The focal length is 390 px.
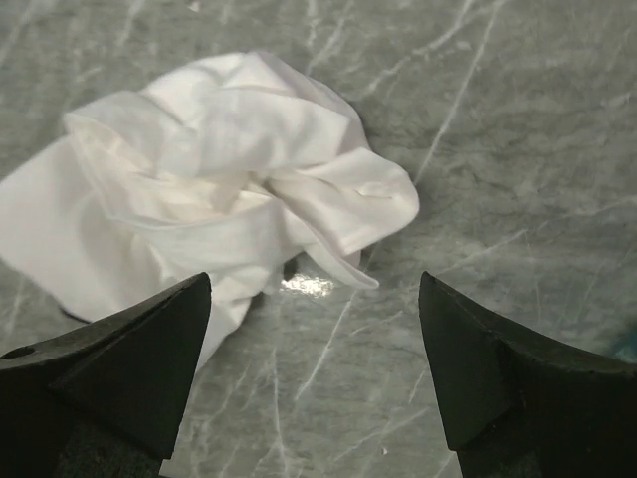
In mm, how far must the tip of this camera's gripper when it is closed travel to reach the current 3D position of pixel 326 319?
168

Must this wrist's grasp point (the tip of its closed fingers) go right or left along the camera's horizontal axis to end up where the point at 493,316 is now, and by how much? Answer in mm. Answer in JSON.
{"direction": "right", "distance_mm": 49}

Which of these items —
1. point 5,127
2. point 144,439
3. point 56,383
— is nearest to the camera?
point 56,383

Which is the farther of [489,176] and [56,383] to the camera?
[489,176]

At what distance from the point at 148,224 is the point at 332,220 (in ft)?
0.36

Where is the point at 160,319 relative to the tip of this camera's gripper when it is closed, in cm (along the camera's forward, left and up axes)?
(-4.4, 4.0, -0.4)

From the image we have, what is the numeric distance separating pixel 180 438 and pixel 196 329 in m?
0.28

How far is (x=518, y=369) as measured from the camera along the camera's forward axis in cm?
7.1

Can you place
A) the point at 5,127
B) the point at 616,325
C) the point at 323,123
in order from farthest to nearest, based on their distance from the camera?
the point at 5,127, the point at 616,325, the point at 323,123

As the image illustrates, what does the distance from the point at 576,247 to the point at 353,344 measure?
0.574ft

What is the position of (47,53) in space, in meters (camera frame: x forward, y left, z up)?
(0.327, 0.237, 0.156)

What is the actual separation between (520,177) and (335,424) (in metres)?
0.24

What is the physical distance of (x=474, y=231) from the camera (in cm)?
28.0

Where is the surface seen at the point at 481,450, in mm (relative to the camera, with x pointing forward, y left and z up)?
(89, -35, -49)

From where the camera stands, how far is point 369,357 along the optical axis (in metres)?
0.31

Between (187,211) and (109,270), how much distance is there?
0.210 feet

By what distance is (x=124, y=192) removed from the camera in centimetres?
26.9

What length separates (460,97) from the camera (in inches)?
10.58

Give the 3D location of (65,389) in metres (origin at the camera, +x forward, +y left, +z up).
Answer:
(0.068, 0.046, -0.027)

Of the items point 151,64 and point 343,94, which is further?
point 151,64

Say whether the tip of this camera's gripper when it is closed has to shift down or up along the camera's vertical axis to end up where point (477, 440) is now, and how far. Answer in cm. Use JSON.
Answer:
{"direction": "down", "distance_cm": 2.9}

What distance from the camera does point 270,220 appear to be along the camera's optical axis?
0.756 feet

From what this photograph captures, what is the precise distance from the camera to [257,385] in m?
0.33

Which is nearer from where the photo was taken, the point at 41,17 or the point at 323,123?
the point at 323,123

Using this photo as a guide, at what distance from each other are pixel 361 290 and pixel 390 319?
0.03 metres

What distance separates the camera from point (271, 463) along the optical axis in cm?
34.0

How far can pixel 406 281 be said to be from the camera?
0.29m
